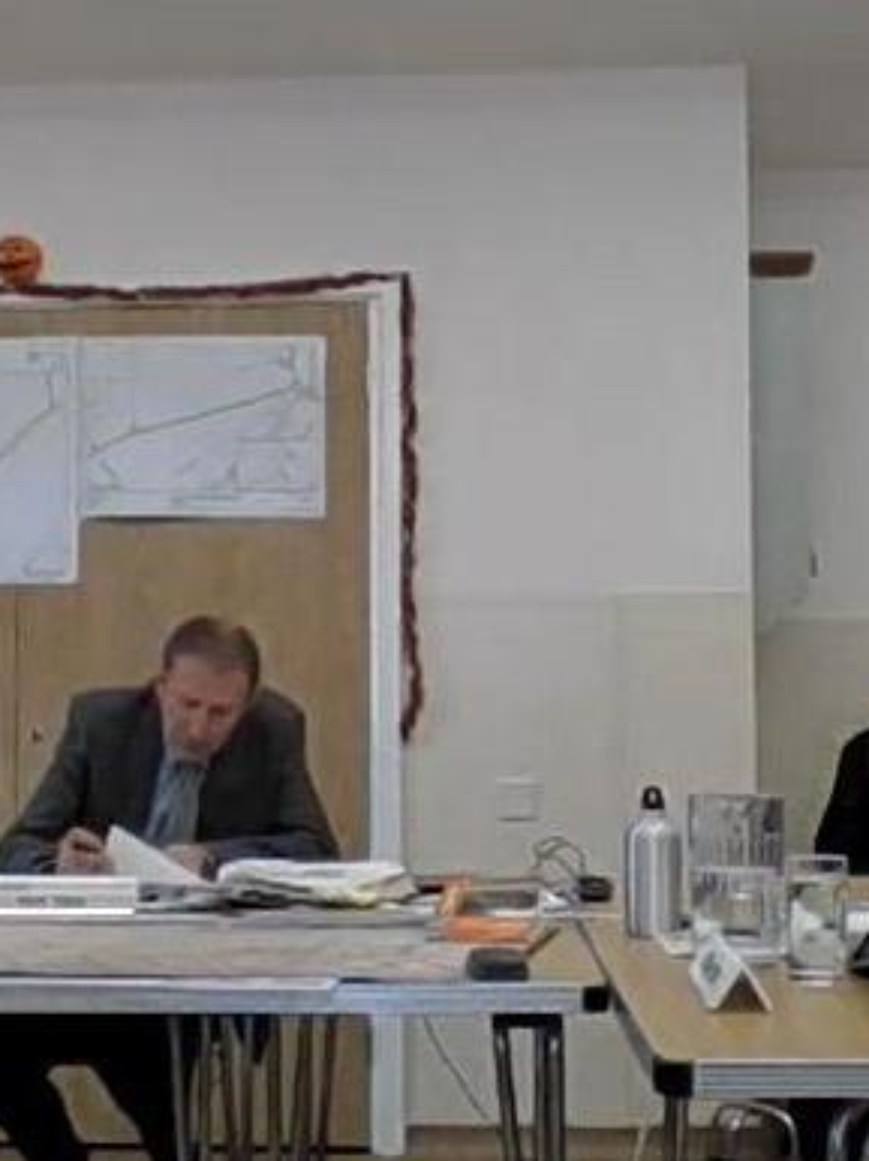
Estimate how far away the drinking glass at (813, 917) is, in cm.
223.4
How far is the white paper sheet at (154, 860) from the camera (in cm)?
304.3
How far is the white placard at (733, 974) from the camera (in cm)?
194.5
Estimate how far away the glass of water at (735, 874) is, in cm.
252.3
